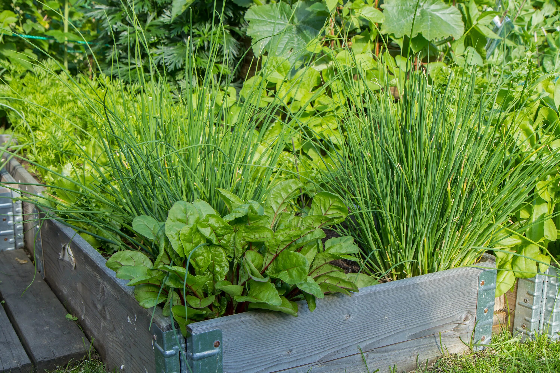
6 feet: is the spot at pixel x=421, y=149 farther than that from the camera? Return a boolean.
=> False
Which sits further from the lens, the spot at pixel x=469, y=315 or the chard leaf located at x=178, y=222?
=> The spot at pixel x=469, y=315.
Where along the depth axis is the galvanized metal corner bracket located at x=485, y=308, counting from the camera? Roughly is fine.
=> 5 feet.
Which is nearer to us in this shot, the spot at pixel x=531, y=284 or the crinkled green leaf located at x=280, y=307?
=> The crinkled green leaf located at x=280, y=307.
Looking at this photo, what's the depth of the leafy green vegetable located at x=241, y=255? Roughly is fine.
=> 4 feet.
